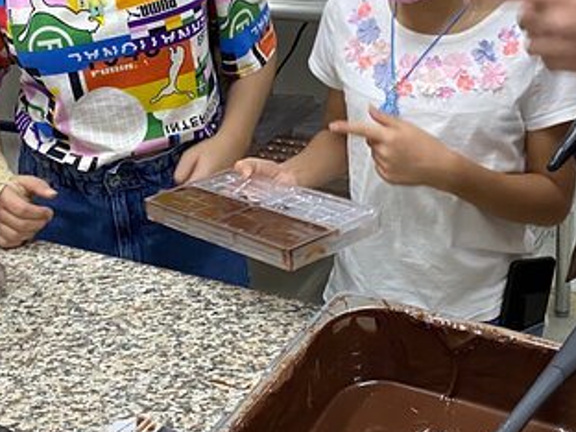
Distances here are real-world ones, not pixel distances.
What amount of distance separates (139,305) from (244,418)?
0.37m

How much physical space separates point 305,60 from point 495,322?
154cm

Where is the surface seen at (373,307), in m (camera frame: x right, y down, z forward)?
(0.08, 0.08, 0.96)

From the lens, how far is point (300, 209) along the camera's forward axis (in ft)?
3.94

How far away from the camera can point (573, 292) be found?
280cm

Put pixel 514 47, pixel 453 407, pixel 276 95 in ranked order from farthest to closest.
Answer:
pixel 276 95, pixel 514 47, pixel 453 407

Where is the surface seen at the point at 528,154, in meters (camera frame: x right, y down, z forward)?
(0.32, -0.08, 1.44)

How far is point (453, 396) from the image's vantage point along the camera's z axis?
0.96m

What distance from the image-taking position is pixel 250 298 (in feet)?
3.95

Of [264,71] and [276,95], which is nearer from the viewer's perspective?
[264,71]

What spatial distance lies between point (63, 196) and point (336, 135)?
398mm

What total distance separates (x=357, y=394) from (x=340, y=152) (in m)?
0.62

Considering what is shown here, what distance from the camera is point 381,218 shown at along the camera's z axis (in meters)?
1.46

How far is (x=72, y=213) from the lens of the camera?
4.97 ft

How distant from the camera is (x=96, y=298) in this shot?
1.21m

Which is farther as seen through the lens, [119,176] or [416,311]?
[119,176]

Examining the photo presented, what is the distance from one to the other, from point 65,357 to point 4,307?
0.43 ft

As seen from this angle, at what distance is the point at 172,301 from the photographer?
1.20m

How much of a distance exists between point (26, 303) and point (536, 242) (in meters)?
0.77

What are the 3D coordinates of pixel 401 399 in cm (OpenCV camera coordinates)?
(10, 16, 97)

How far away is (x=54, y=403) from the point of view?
104cm

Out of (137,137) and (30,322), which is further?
(137,137)

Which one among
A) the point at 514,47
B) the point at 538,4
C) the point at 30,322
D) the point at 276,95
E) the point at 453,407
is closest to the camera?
the point at 538,4
